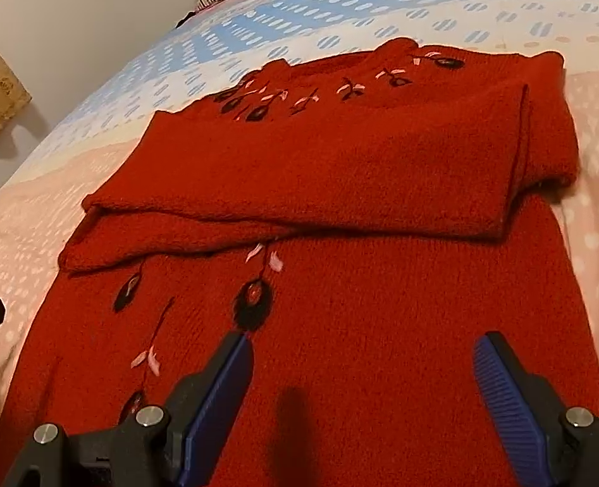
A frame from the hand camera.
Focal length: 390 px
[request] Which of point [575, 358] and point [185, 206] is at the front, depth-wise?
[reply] point [575, 358]
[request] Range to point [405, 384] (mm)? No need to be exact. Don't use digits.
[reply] one hundred twenty-seven millimetres
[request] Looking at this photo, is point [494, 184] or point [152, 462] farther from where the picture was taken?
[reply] point [494, 184]
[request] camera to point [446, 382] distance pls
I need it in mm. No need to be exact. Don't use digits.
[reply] one hundred twenty-one millimetres
